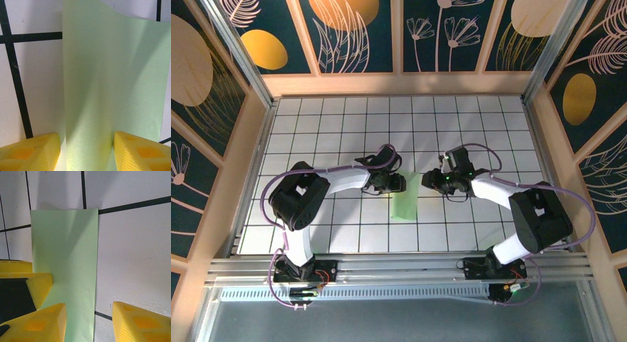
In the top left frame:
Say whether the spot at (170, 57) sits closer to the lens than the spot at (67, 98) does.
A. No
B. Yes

A. No

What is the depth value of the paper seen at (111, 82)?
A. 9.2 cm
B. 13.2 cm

A. 9.2 cm

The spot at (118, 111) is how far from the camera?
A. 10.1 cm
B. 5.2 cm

A. 10.1 cm

